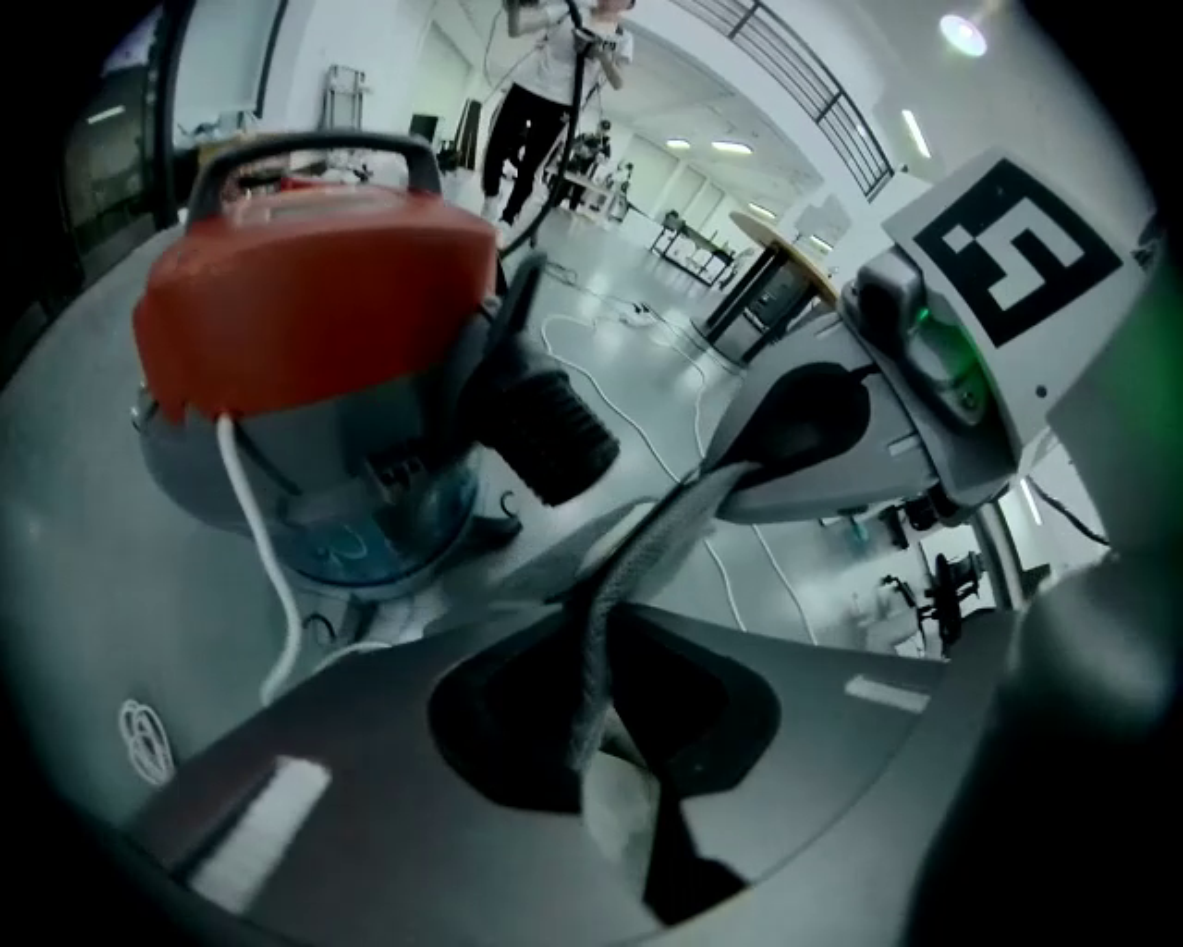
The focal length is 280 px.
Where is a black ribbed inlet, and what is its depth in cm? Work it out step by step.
Position in the image: (540, 426)
Edge pixels: (504, 389), (596, 480)
Size in the image = √((596 - 504)² + (480 - 389)²) = 129 px
Physical size ≈ 5.8 cm
Distance = focal length · physical size / size in the image = 280 · 5.8 / 129 = 12.6 cm
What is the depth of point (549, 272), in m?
1.227
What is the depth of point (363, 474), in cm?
12.5
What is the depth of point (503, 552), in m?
0.462
